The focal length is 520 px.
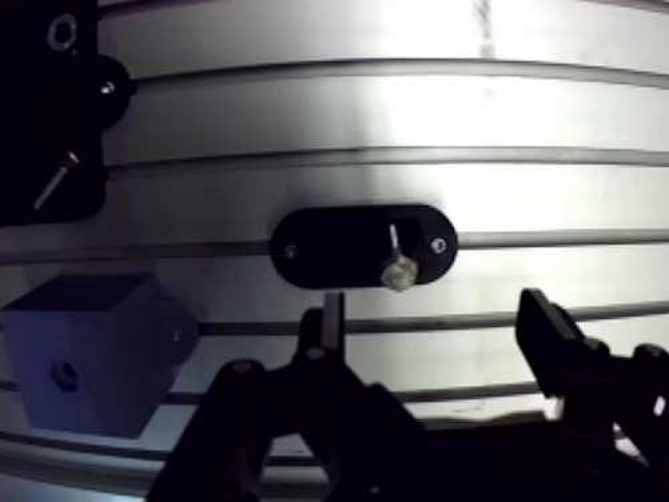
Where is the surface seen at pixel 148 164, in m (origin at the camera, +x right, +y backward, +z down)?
(-0.111, -0.290, -0.052)

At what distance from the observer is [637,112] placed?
0.872 feet

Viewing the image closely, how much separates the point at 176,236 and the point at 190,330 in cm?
5.7

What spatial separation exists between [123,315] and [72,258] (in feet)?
0.294

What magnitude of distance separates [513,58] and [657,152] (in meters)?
0.115

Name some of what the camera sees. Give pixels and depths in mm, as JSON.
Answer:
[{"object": "small black oval holder", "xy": [314, 250], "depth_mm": 282}, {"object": "blue block", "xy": [88, 350], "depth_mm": 237}, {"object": "slotted table", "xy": [608, 187], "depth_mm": 278}, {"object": "silver bolt", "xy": [393, 265], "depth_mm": 241}]

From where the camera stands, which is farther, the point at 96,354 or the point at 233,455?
the point at 96,354

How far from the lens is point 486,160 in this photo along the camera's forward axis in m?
0.283

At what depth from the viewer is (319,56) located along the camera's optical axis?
268mm

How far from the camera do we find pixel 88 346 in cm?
23.7

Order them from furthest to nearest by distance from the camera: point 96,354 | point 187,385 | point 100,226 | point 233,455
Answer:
point 187,385, point 100,226, point 96,354, point 233,455

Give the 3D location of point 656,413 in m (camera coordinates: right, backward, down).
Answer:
(0.092, -0.121, 0.047)

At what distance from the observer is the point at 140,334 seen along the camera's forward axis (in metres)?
0.267

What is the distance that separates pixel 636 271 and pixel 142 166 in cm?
31.6

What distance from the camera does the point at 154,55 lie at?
0.270 metres

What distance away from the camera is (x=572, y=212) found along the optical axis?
28.3cm

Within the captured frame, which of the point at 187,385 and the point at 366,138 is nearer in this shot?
the point at 366,138

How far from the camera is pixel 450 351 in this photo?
1.003 feet
